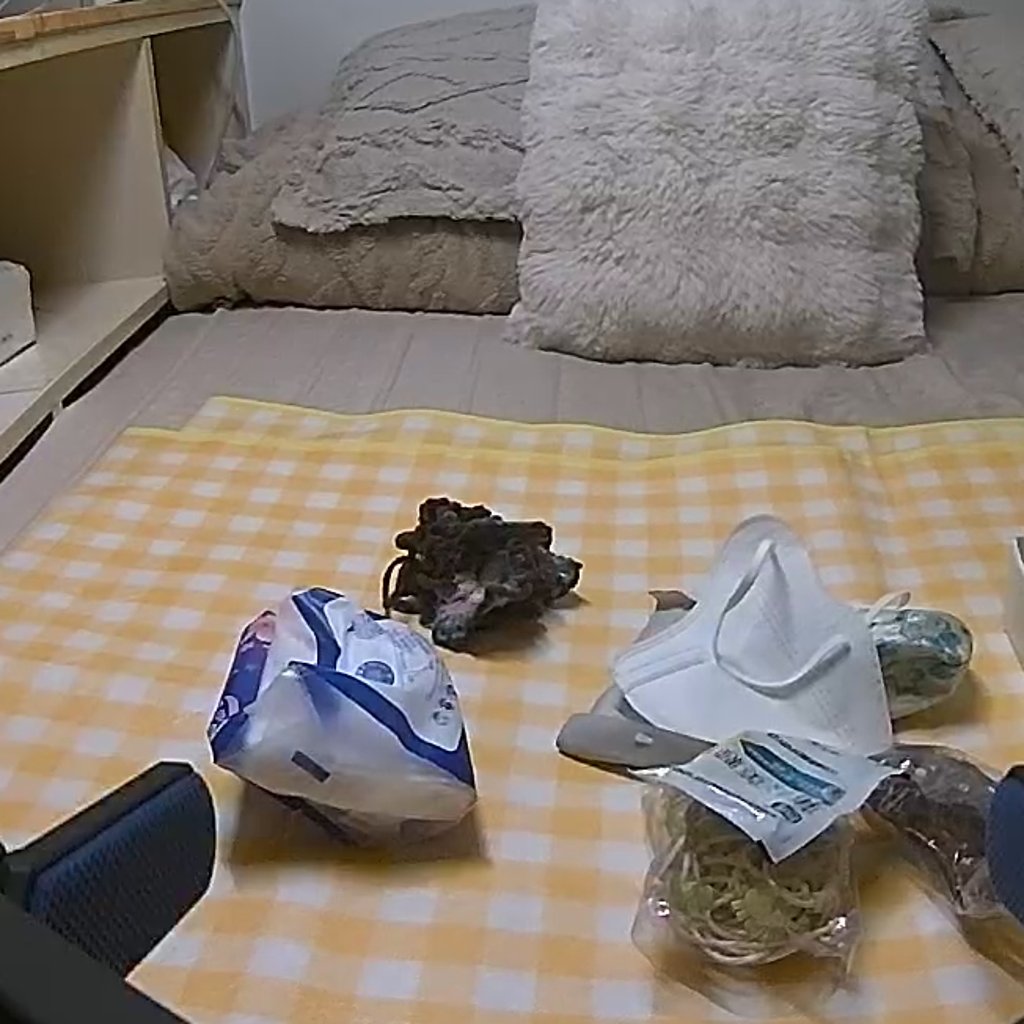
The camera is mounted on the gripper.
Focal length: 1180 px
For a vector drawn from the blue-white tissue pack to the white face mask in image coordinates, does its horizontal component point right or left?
right
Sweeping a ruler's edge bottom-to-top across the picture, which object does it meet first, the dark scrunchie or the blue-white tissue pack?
the blue-white tissue pack
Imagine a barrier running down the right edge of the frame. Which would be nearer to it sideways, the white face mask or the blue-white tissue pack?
the white face mask
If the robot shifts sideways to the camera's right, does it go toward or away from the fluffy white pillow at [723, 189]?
toward
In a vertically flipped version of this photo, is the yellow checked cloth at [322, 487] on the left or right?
left
